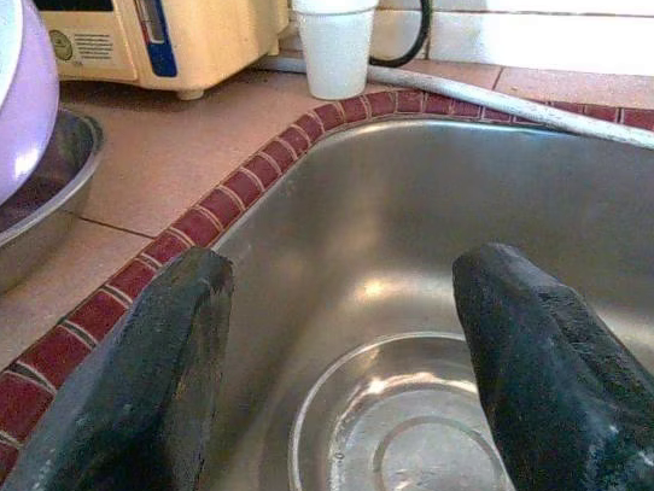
Query: Find which of pixel (480, 327) and pixel (579, 132) lies farther from the camera.
(A) pixel (480, 327)
(B) pixel (579, 132)
Result: (B) pixel (579, 132)
Query: How far back from the lens is pixel (222, 329)?
(A) 1.9 centimetres
(B) 3.2 centimetres
(C) 9.0 centimetres
(D) 5.3 centimetres
Result: (C) 9.0 centimetres
Query: So how far away from us is pixel (296, 165) in this picture?
(A) 9.9 centimetres
(B) 27.3 centimetres
(C) 16.5 centimetres
Result: (B) 27.3 centimetres
